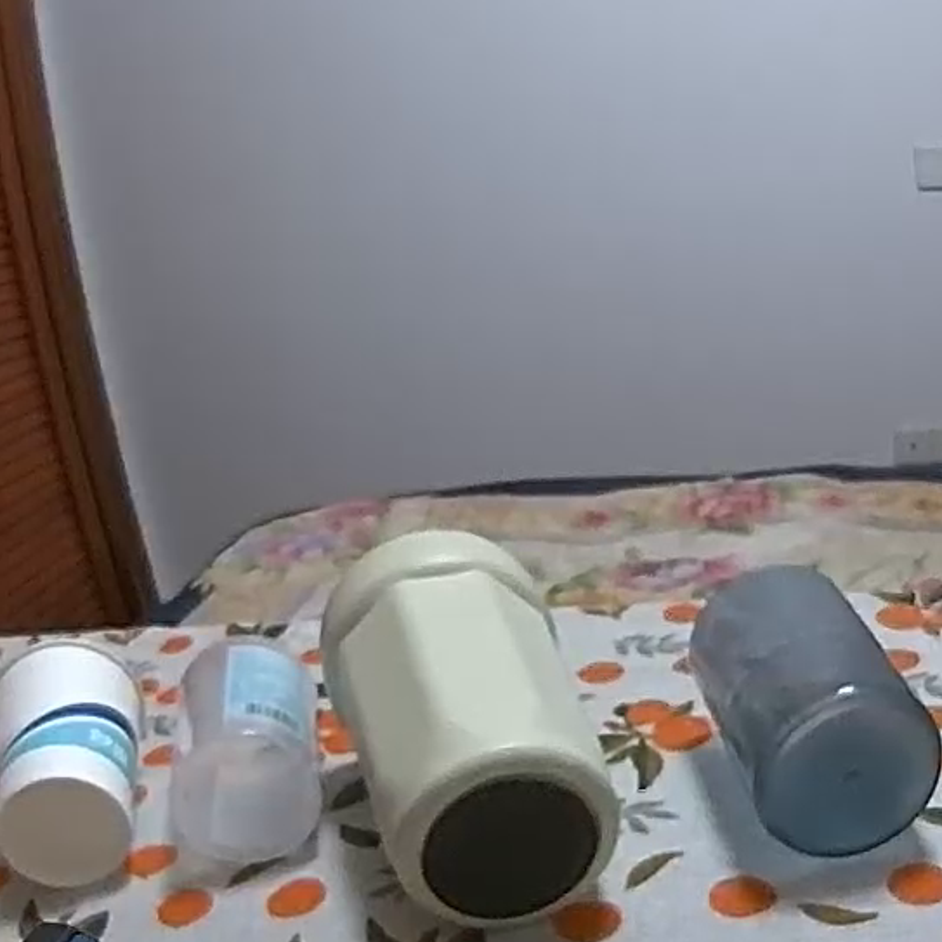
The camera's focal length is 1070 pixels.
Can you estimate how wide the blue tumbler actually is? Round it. I'd estimate 6 cm.
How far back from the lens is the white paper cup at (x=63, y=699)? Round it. Maybe 38 cm.
